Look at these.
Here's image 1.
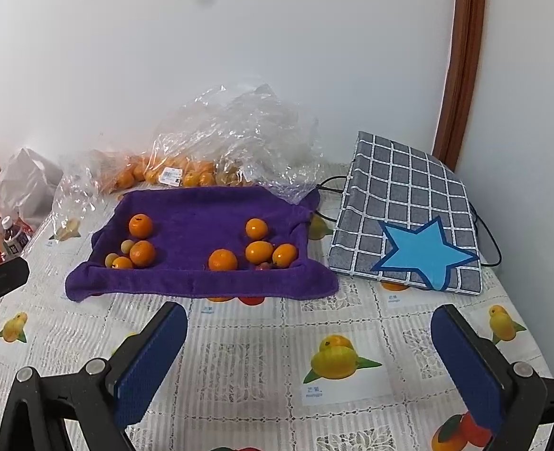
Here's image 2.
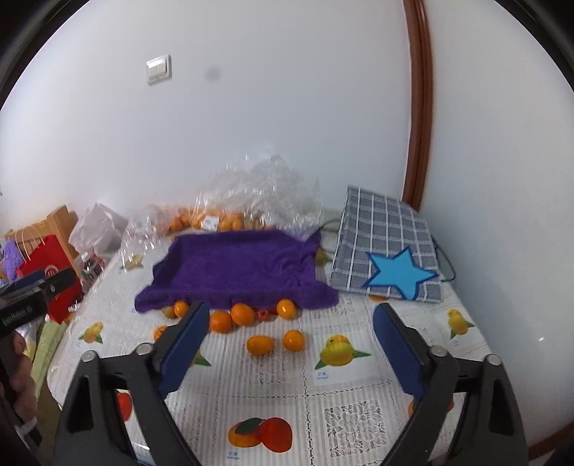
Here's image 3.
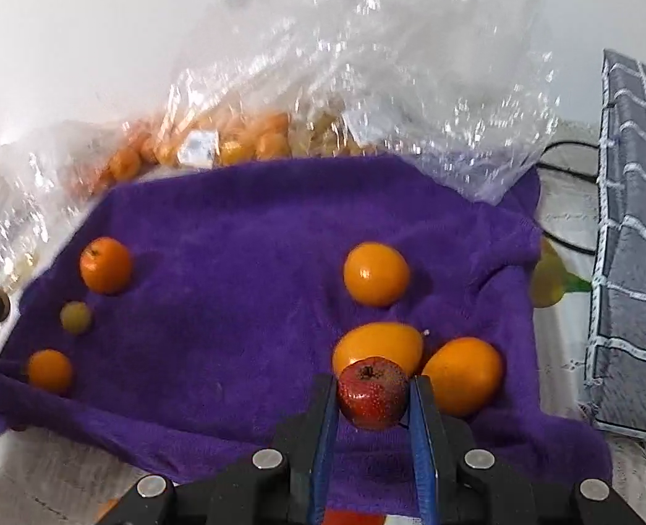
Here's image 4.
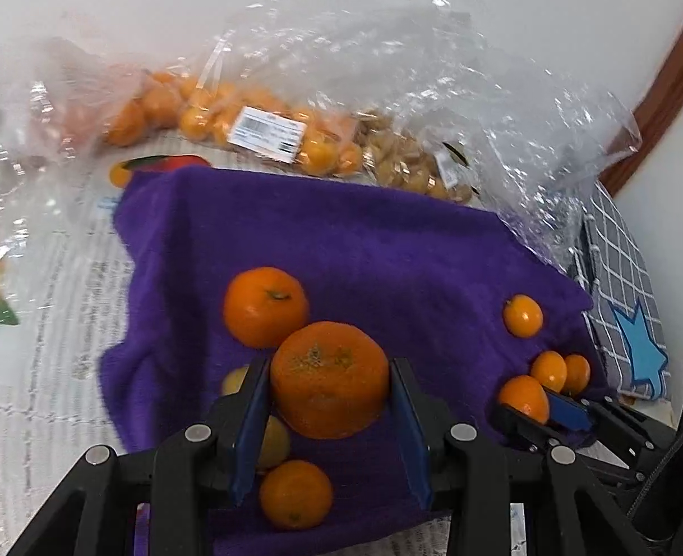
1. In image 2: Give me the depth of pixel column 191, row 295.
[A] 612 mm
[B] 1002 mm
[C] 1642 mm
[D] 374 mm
D
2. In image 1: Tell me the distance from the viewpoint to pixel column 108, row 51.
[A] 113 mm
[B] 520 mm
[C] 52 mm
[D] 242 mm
B
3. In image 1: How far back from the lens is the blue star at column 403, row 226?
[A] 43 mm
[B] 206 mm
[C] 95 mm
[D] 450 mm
D
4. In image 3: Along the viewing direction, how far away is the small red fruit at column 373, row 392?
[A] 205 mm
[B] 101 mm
B
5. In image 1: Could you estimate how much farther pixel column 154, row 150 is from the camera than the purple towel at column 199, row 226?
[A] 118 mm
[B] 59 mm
A
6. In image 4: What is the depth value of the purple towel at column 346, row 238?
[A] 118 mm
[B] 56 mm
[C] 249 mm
C
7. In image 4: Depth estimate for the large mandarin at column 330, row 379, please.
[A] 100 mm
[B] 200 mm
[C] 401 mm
A
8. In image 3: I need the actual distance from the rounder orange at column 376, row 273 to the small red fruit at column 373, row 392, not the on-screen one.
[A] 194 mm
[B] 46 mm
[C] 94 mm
C
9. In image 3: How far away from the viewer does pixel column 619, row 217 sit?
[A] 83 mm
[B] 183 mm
B
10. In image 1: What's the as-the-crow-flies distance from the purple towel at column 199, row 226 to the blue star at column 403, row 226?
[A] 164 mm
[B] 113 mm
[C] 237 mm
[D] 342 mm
D
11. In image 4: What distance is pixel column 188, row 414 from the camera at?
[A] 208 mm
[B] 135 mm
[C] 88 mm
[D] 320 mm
B
